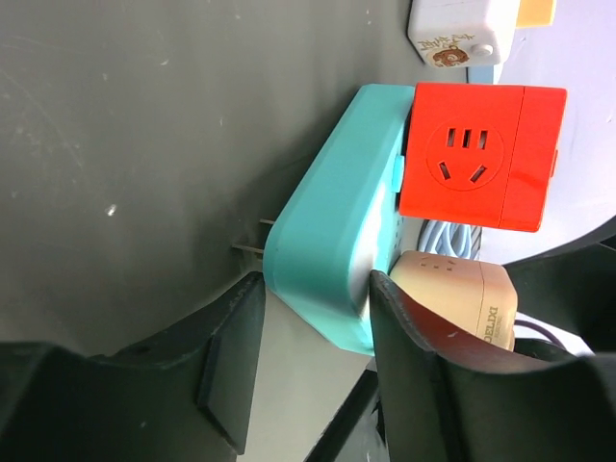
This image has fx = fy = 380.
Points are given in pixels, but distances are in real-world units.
Q1. Tell me the distance between point (86, 281) and point (27, 136).
A1. About 0.039 meters

Q2. Roughly how far is point (285, 213) from point (84, 290) in the actual scene?
A2. About 0.069 meters

Q3. how far point (313, 432) from point (98, 400)
A3. About 0.223 meters

Q4. How far is point (285, 213) from me, looking through this camera?
A4. About 0.141 meters

Q5. Guess how far point (98, 400) is from the lens.
A5. About 0.044 meters

Q6. how about point (313, 432), is it farther than 0.2 meters from the camera
A6. Yep

Q7. Is it the case that point (84, 290) is closer to the camera than point (425, 361)?
A7. Nope

